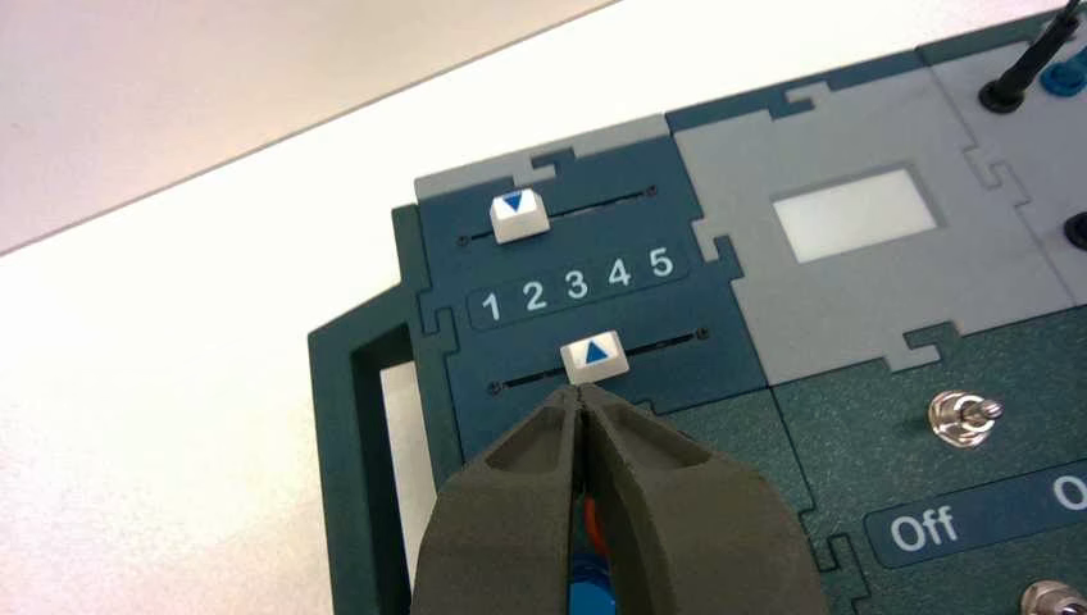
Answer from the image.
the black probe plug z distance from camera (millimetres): 193
